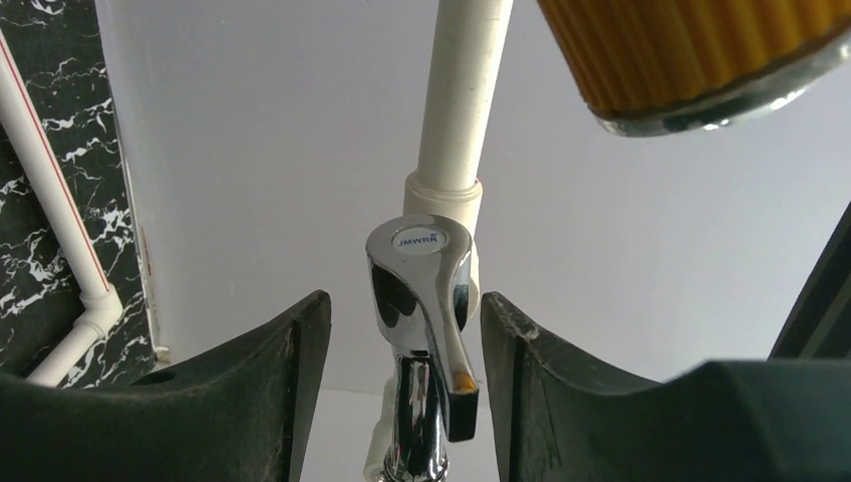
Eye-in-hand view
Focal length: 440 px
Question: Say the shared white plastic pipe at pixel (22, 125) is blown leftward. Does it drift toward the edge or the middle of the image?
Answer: the edge

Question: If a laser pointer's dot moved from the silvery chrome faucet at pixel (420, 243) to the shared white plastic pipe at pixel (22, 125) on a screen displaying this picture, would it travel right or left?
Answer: left

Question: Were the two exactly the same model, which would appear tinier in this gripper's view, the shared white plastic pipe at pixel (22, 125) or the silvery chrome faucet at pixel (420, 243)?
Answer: the shared white plastic pipe

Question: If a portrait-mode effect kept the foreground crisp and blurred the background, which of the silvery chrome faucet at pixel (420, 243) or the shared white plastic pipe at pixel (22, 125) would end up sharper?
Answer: the silvery chrome faucet

